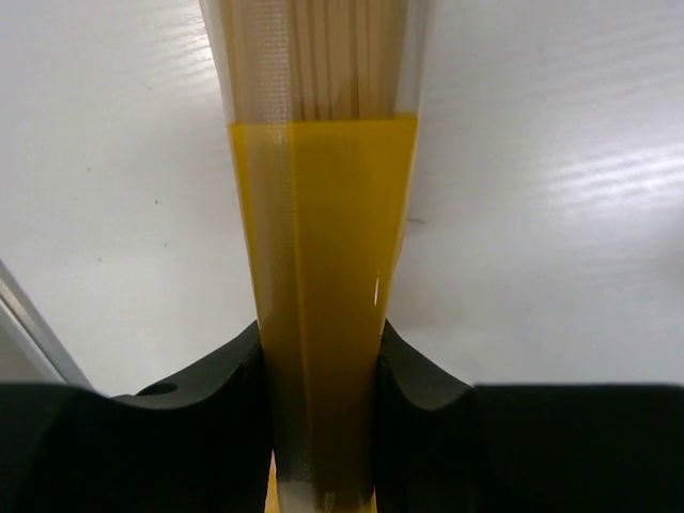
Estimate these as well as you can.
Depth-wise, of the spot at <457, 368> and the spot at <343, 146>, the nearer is the spot at <343, 146>.
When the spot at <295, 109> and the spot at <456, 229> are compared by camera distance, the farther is the spot at <456, 229>.
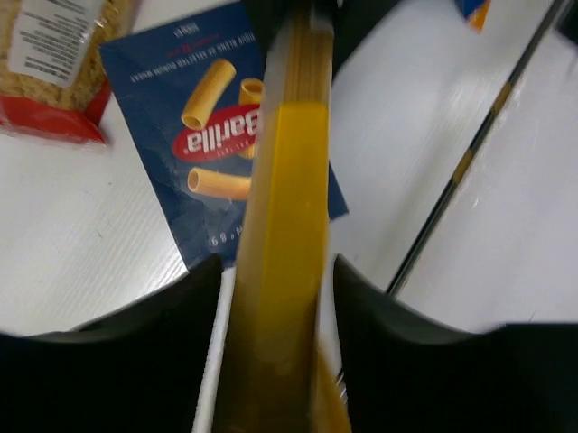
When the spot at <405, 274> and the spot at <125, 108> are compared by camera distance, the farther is the spot at <405, 274>.
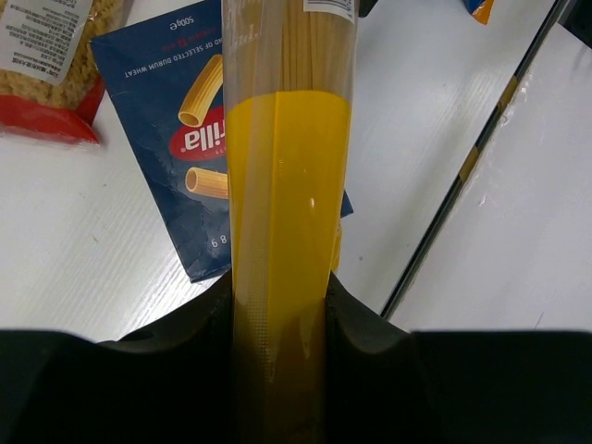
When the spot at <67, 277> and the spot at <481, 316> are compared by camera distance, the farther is the spot at <481, 316>.
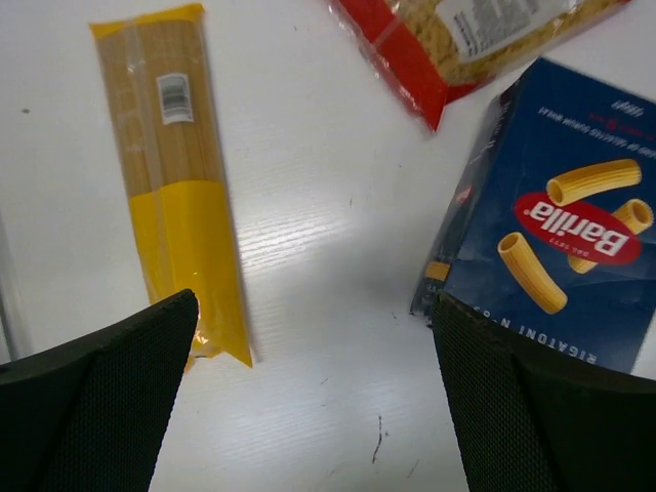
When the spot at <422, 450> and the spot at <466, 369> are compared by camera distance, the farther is the spot at <422, 450>.
